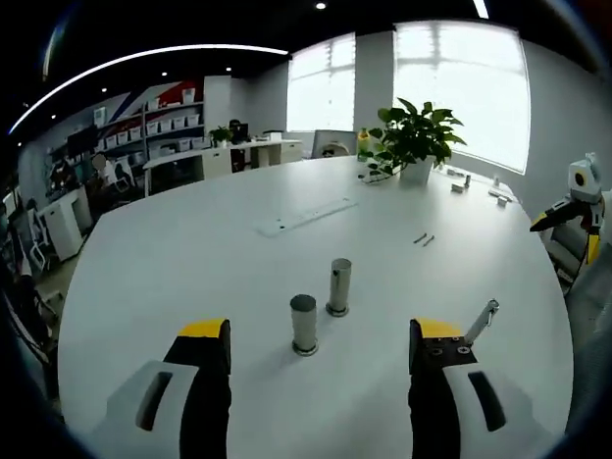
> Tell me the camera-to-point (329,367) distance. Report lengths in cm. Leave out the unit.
15.6
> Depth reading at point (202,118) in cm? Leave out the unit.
391.2
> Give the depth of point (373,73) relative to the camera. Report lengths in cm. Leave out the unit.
214.1
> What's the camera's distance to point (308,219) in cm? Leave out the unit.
43.2
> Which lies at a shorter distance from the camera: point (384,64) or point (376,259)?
point (376,259)
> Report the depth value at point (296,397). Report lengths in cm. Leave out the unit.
12.9
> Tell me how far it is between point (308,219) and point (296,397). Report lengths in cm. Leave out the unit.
34.3
